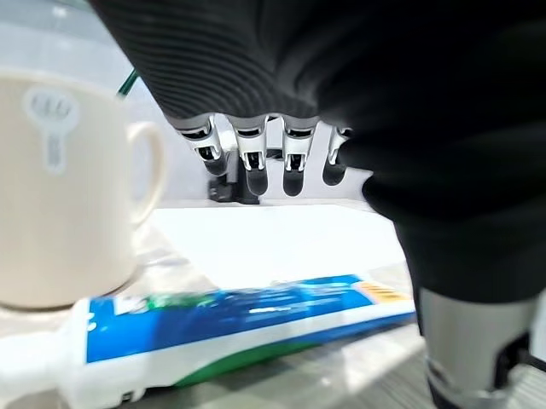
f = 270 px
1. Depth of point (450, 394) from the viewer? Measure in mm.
81 mm.
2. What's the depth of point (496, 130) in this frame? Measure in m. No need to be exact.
0.04 m.
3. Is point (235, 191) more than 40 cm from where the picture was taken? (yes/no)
Yes.
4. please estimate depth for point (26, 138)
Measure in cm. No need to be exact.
15 cm.
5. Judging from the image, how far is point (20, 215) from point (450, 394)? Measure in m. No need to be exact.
0.23 m.
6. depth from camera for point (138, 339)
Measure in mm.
121 mm.
